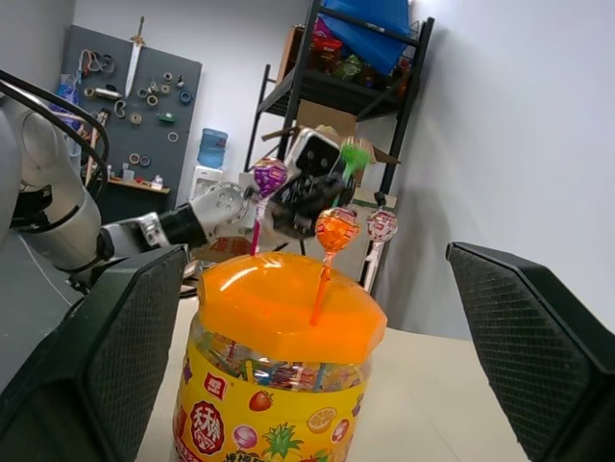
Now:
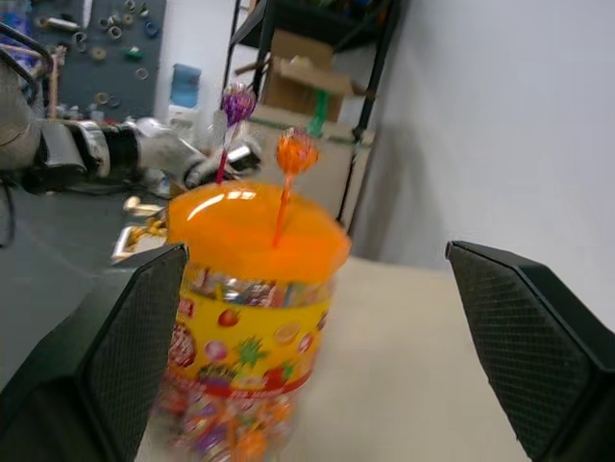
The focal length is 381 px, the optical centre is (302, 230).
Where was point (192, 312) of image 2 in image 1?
[222, 394]
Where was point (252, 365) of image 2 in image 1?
[283, 455]
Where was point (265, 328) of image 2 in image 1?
[299, 414]
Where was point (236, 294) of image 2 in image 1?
[269, 374]
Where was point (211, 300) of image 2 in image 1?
[243, 381]
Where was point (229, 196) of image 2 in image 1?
[263, 269]
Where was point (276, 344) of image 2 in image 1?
[309, 432]
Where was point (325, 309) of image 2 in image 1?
[361, 393]
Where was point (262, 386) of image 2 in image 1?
out of view
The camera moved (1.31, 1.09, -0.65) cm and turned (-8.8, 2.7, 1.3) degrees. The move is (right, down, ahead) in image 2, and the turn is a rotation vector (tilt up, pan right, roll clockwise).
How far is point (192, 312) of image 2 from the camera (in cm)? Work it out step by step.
Same point in image 1: (222, 394)
Lens distortion: small
Corrected for the turn = (222, 394) rotated by (8.8, -2.7, -1.3) degrees = (211, 332)
Shift in y = 332 − 312 = 20 px
Pixels from centre = 332 − 230 = 102 px
Depth = (focal length × move down − pixels from centre × move ahead) / shift = (381 × 1.09 − 102 × (-0.65)) / 20 = (415.29 − (-66.3)) / 20 = 481.59 / 20 = 24.1 cm
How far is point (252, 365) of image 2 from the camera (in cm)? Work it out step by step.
Same point in image 1: (283, 455)
Lens distortion: small
Corrected for the turn = (283, 455) rotated by (8.8, -2.7, -1.3) degrees = (271, 383)
Shift in x = 271 − 252 = 19 px
Pixels from centre = 271 − 302 = -31 px
Depth = (focal length × move right − pixels from centre × move ahead) / shift = (381 × 1.31 − (-31) × (-0.65)) / 19 = (499.11 − 20.15) / 19 = 478.96 / 19 = 25.2 cm
